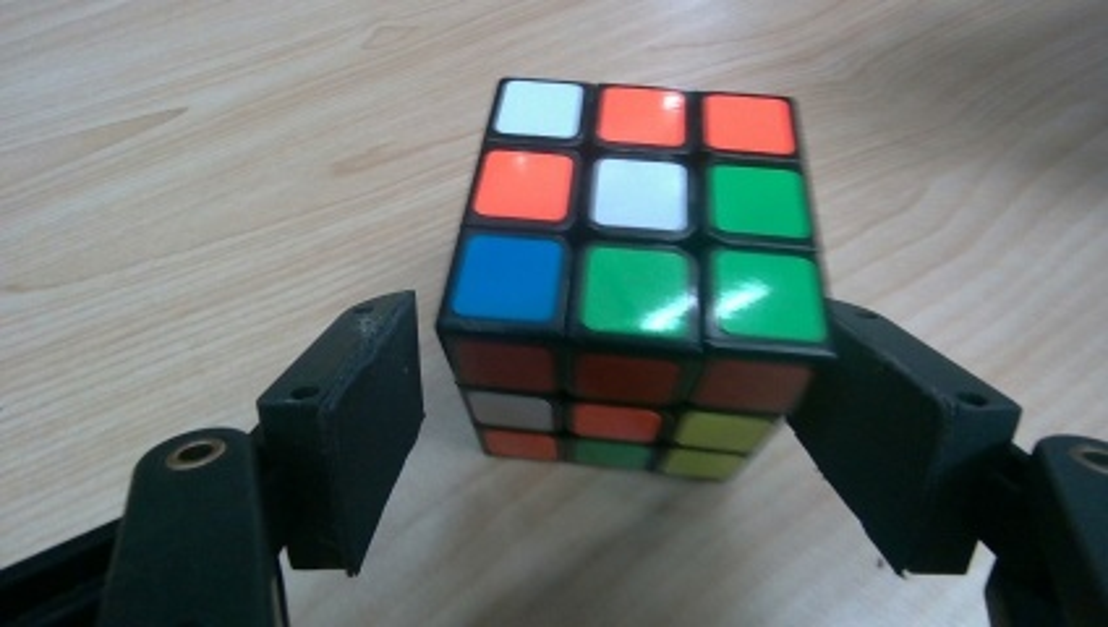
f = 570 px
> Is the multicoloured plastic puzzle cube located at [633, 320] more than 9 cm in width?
no
